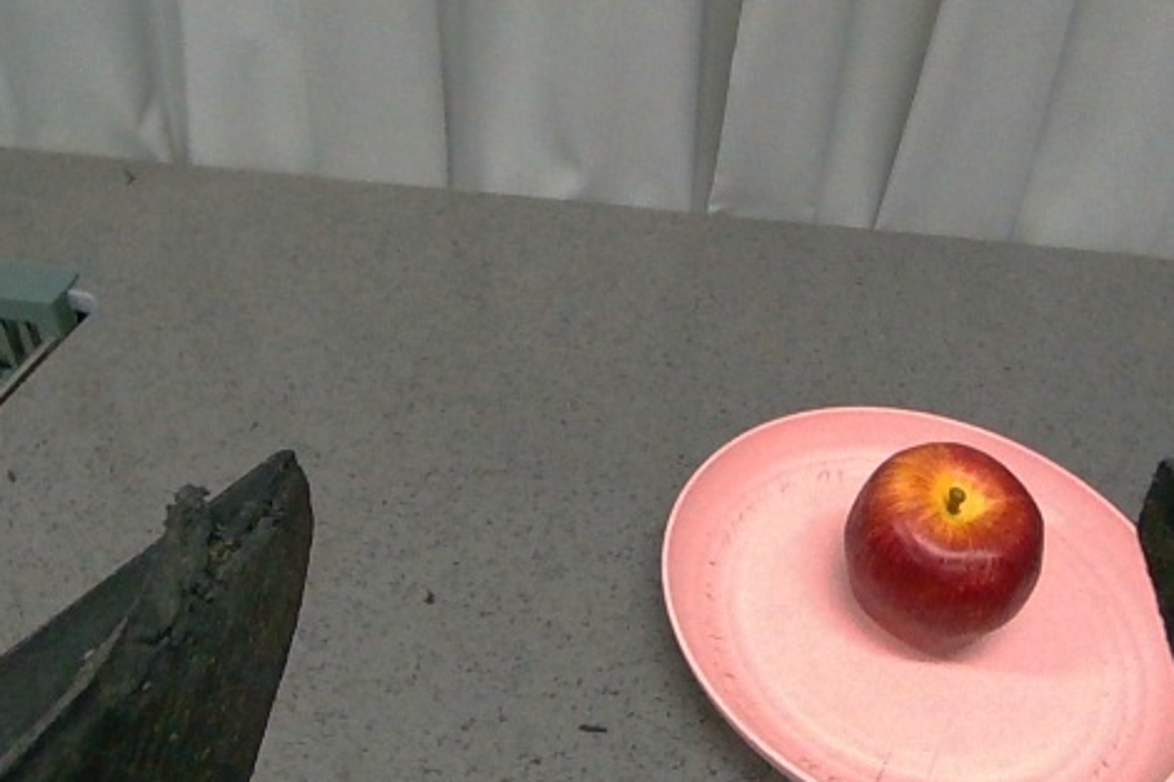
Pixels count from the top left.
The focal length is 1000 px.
Measure the width of the apple at pixel (x=945, y=528) from the image. No need to be exact. Spell it out.
seventy-six millimetres
How far are the apple at pixel (x=945, y=528) and the plate at pixel (x=1035, y=740) from each other? No need to be exact. Spell it out.
ninety-one millimetres
Please report the distance between the lens and the apple at pixel (x=945, y=528). No need to be exact. Spell it out.
three hundred ninety-two millimetres
